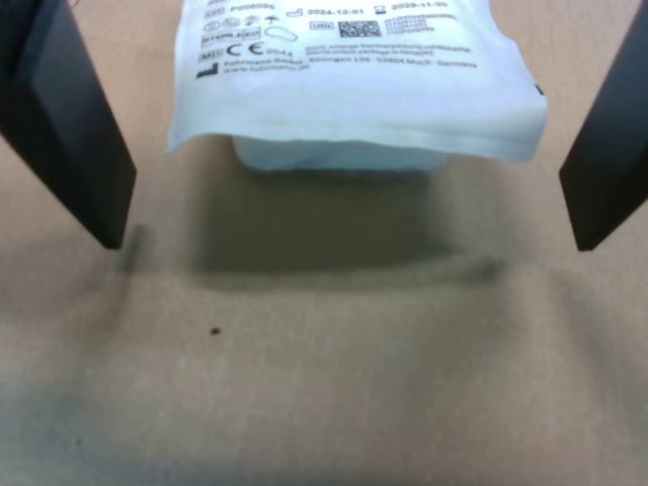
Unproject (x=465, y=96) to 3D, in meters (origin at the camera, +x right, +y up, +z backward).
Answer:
(0.025, 0.027, -0.115)

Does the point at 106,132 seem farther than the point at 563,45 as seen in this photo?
No

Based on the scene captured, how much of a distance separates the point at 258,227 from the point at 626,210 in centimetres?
6.8

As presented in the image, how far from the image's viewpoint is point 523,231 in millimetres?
137

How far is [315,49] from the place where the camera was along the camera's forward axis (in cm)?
12.1

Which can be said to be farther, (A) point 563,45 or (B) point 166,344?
(A) point 563,45

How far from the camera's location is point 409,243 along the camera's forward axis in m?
0.13

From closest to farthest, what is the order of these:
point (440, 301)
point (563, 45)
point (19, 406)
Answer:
point (19, 406), point (440, 301), point (563, 45)

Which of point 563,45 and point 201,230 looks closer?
point 201,230

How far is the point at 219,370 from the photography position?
109 mm

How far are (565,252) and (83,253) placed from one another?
0.323 ft

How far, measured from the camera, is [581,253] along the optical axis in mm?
135

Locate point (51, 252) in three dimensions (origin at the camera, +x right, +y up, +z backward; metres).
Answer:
(-0.052, -0.002, -0.120)

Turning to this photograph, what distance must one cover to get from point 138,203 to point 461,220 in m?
0.07

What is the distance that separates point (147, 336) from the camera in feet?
0.36

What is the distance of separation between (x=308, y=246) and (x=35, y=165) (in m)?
0.05

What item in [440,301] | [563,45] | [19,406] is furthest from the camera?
[563,45]

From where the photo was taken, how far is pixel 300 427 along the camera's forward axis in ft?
0.34

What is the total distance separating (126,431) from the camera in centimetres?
10.0

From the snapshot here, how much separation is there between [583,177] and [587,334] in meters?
0.03

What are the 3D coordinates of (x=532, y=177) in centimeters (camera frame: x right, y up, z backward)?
(4.8, 1.5, -14.8)

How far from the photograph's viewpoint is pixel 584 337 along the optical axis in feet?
0.40

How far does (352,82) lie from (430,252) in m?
0.04
